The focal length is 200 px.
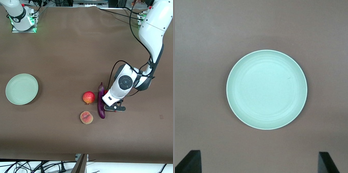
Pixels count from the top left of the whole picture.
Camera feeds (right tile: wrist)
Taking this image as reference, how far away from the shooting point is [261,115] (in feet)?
1.921

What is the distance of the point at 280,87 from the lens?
573 mm

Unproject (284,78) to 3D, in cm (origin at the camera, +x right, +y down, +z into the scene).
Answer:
(6.6, -2.3, 56.9)

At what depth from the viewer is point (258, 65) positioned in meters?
0.570

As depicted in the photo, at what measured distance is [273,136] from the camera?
0.597 metres

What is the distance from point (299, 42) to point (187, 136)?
1.431 ft

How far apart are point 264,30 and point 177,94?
1.047ft

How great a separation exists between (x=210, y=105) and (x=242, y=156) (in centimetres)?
18.2

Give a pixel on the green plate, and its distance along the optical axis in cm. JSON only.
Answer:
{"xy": [266, 89], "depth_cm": 57.7}

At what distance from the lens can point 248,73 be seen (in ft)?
1.881

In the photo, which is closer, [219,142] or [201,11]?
[201,11]

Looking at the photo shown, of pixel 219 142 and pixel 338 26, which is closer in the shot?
pixel 338 26

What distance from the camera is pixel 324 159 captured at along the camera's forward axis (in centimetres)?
13.1

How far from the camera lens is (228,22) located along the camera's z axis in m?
0.568

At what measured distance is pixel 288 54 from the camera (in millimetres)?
565

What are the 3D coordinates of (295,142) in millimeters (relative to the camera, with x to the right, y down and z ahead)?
(101, 169, 594)

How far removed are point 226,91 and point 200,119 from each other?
12.6 centimetres
